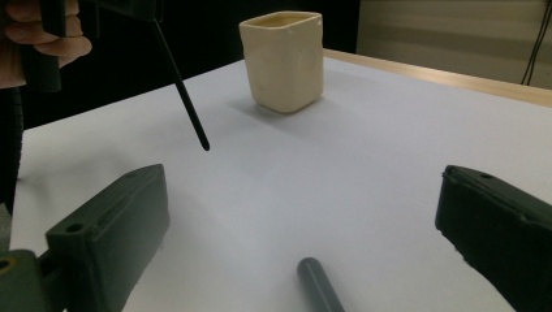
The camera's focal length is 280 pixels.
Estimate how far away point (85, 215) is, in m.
0.060
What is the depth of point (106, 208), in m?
0.062
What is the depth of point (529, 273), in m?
0.062
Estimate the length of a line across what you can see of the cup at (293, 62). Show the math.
Physical size ≈ 9.7 cm
Endpoints: (245, 62), (322, 62)
Size in pixels = 322 − 245 = 77 px
